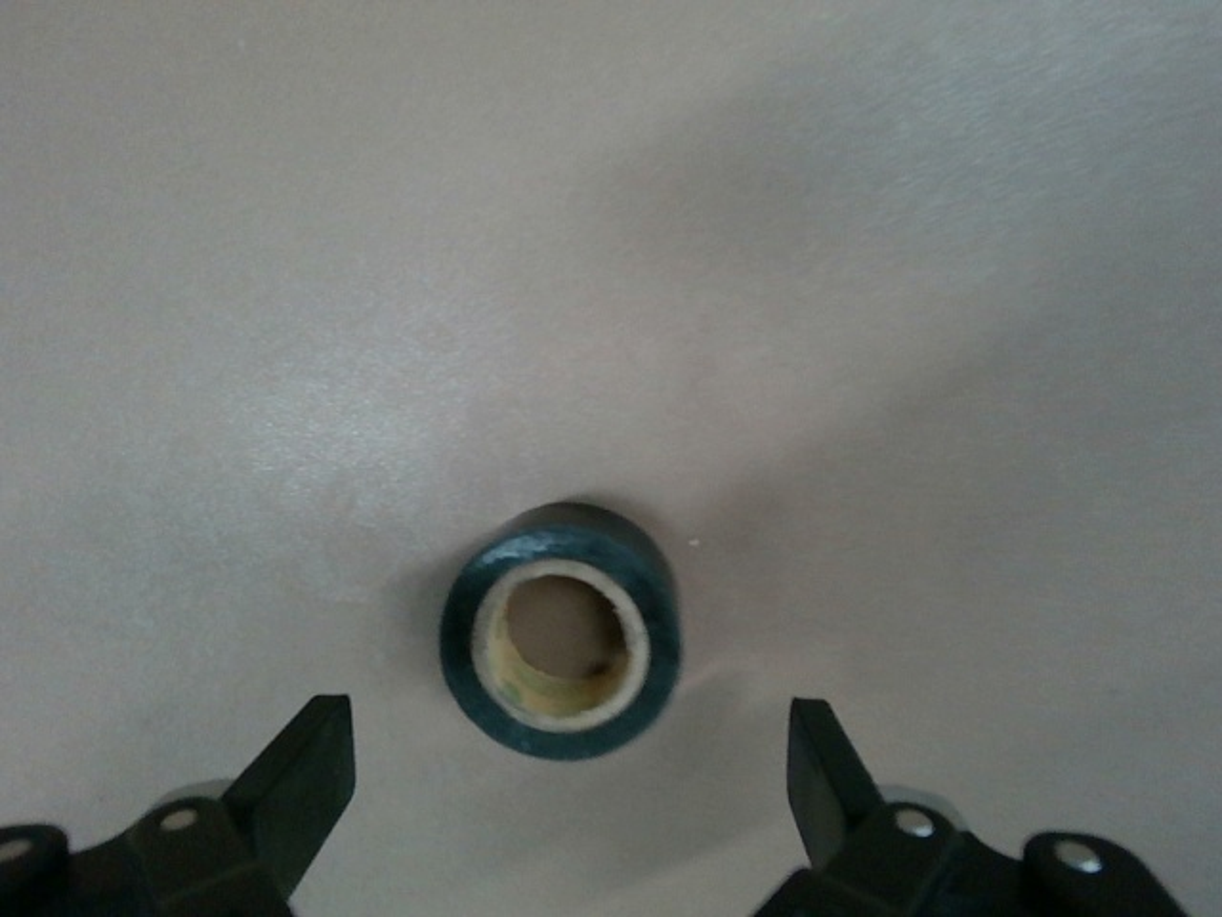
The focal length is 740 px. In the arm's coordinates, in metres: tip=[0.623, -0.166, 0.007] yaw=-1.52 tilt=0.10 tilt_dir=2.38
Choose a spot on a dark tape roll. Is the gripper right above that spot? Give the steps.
Dark tape roll: pixel (564, 631)
Going straight down, the gripper lands at: (570, 746)
Gap right in the image ≈ -0.002 m
Gap up in the image ≈ 0.024 m
Image right, in the arm's axes = (cos(yaw), sin(yaw)) = (cos(-1.52), sin(-1.52)) = (0.051, -0.999)
Image up, in the arm's axes = (-sin(yaw), cos(yaw)) = (0.999, 0.051)
Move = gap right × image right + gap up × image up = -0.002 × (0.051, -0.999) + 0.024 × (0.999, 0.051) = (0.024, 0.003) m
Target = tip + move = (0.623, -0.166) + (0.024, 0.003) = (0.647, -0.163) m
Distance to move = √(0.024² + 0.003²) = 0.024 m
Lined up (within 0.02 m)? 0.024 ≥ 0.02, so no
